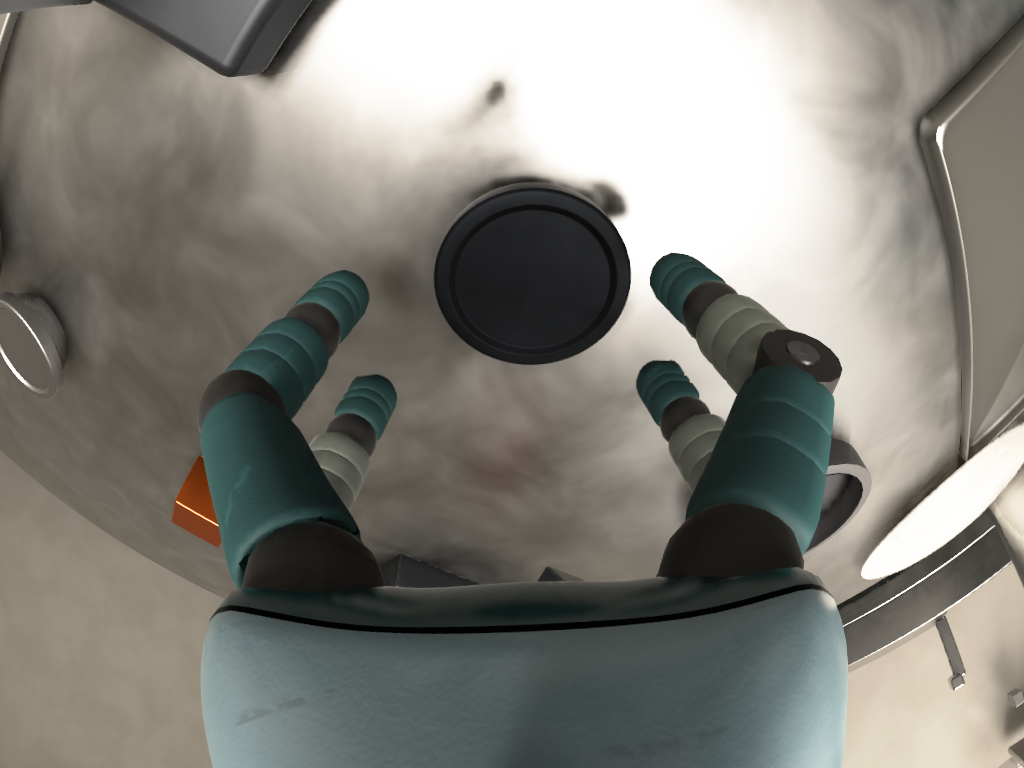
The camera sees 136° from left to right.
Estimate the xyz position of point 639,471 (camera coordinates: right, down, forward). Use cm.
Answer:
(7.0, 4.8, 22.8)

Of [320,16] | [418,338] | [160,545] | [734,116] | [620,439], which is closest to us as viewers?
[320,16]

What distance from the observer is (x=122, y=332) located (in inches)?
6.39

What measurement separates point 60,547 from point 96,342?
3.476 m

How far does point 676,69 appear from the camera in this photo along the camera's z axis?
10.5 centimetres

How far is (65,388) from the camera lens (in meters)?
0.186

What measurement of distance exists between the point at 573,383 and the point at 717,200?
97 mm

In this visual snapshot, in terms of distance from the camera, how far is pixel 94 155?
10.4cm

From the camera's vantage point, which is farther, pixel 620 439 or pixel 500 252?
pixel 620 439

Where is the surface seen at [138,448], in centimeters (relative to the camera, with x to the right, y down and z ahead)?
(-26.2, 4.5, 22.2)

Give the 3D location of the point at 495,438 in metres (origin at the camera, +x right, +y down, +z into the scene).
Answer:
(-0.008, 0.026, 0.209)

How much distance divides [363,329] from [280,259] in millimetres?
45

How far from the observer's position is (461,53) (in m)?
0.104

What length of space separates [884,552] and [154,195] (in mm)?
647

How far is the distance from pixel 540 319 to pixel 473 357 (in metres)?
0.043

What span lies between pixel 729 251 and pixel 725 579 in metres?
0.143

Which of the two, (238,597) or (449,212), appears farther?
(449,212)

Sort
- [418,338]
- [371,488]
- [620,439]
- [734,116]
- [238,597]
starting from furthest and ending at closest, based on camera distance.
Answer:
[371,488], [620,439], [418,338], [734,116], [238,597]

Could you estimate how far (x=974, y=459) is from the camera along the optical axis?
0.227 meters

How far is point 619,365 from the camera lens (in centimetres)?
18.1

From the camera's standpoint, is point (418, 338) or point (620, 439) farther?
point (620, 439)

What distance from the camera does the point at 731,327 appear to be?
8.2cm

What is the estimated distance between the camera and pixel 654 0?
0.297 feet
